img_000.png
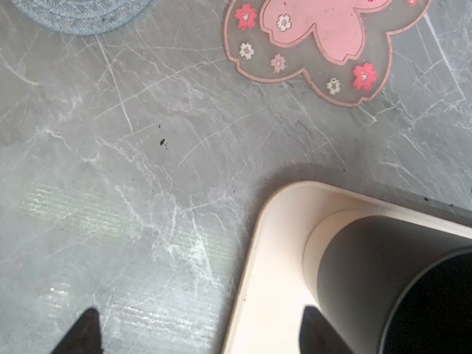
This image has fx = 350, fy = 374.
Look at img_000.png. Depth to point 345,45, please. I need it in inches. 9.5
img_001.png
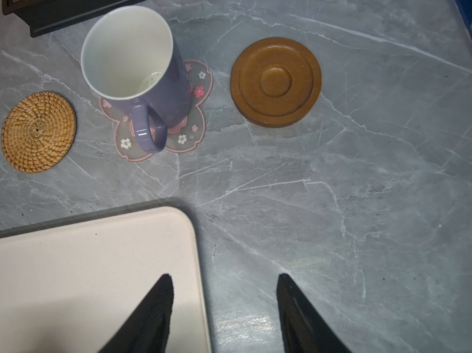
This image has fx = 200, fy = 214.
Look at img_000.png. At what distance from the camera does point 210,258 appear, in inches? 9.6
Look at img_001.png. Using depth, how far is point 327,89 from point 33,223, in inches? 15.9
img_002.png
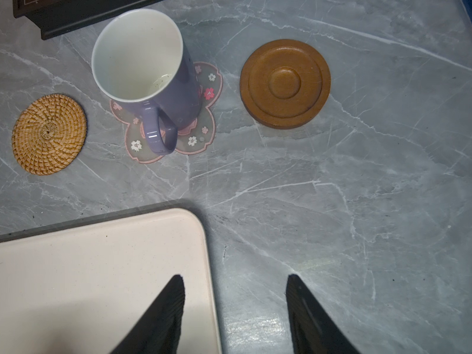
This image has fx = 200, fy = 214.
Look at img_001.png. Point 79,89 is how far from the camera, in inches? 10.4
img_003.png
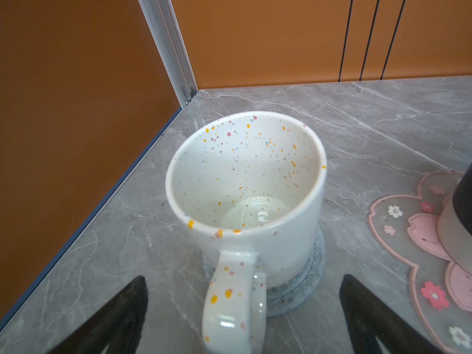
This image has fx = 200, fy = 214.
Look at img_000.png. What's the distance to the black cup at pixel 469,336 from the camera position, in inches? 8.4
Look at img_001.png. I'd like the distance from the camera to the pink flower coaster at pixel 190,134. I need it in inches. 9.7
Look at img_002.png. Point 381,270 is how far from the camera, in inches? 8.5
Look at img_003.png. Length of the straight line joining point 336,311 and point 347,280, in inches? 2.8
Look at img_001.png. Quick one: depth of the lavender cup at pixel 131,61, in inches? 8.5
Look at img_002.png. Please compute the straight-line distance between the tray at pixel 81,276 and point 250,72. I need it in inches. 12.2
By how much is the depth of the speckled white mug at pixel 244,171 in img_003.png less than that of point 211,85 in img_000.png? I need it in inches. 2.1
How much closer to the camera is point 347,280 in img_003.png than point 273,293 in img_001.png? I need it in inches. 5.3
